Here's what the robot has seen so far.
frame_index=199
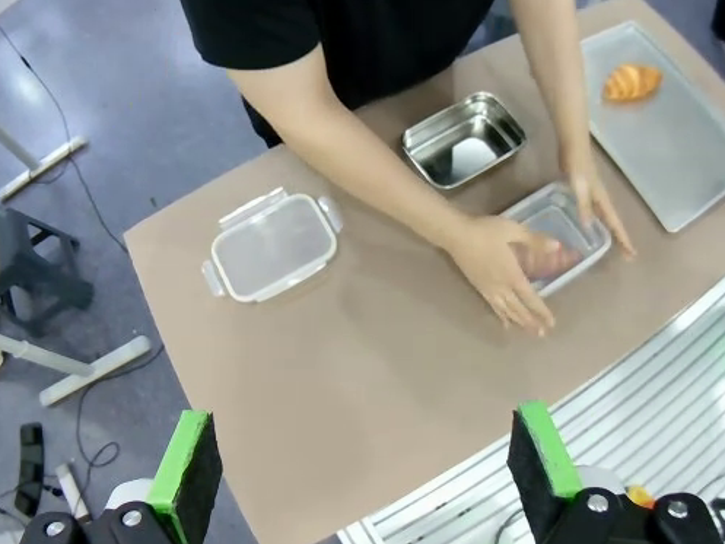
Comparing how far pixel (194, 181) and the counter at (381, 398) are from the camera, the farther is pixel (194, 181).
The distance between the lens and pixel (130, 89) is two hundred fourteen centimetres.
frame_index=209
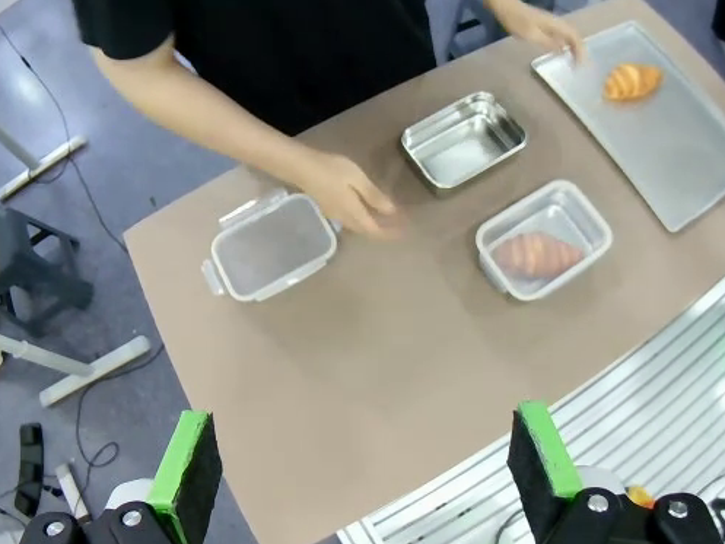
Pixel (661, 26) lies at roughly ninety-five centimetres from the camera.
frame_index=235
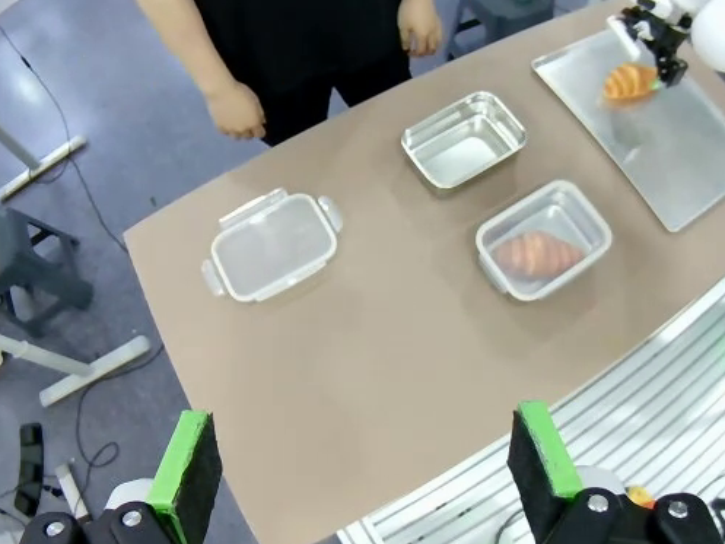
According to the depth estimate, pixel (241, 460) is seventy-three centimetres from the camera.
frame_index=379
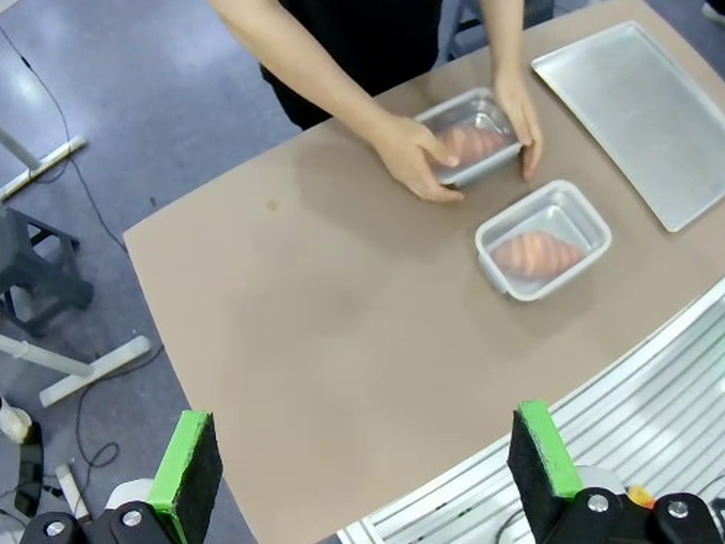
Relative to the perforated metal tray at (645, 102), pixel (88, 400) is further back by eighty-three centimetres.
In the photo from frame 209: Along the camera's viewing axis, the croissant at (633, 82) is eighty-four centimetres out.
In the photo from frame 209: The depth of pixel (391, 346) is seventy-seven centimetres.
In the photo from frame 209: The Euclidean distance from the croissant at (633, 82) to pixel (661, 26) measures twenty-seven centimetres.
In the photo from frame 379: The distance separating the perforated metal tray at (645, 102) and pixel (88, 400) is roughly one hundred ninety-one centimetres.
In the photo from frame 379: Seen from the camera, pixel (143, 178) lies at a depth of one hundred ninety-seven centimetres.
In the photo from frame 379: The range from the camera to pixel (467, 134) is eighty-four centimetres.
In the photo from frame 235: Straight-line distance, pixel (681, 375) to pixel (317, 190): seventy-three centimetres.
